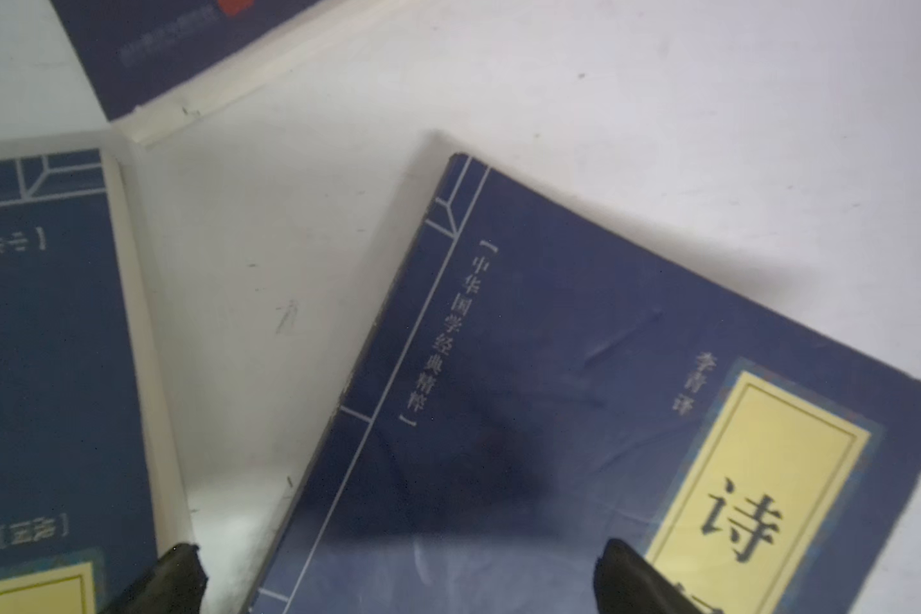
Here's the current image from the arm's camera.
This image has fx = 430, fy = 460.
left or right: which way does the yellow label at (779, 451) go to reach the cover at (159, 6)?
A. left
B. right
A.
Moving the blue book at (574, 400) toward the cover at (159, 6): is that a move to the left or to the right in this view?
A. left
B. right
A.
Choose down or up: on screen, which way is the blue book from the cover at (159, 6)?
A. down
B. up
A.
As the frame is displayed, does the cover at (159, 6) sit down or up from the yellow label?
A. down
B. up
B.
